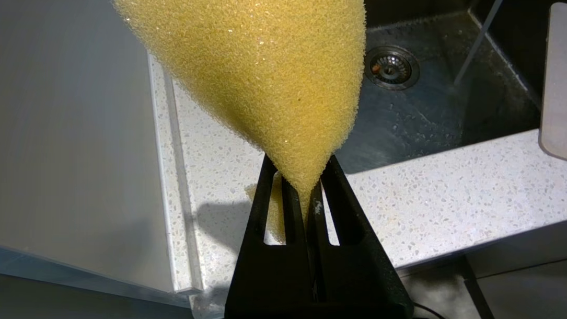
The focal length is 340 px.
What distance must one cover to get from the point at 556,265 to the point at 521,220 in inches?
23.78

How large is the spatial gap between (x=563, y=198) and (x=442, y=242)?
0.470 feet

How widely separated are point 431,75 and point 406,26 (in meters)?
0.137

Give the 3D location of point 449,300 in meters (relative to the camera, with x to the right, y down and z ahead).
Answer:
(0.537, 0.460, 1.121)

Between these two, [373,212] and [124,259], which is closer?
[124,259]

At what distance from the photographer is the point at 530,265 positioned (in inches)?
33.44

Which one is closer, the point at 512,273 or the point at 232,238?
the point at 232,238

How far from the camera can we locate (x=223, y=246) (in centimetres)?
32.7

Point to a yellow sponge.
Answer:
[259,61]

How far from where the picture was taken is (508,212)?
344 millimetres

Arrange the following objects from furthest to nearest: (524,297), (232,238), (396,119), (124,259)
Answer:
1. (524,297)
2. (396,119)
3. (232,238)
4. (124,259)

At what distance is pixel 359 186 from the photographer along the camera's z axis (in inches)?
13.71

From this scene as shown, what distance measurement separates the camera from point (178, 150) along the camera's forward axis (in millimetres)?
338

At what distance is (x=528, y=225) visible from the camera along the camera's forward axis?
340mm

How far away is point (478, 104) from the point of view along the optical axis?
0.669 meters

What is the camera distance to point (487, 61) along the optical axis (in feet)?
2.341

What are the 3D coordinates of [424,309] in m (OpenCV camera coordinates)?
(0.434, 0.466, 1.067)

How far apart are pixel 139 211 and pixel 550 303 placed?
98.8 cm
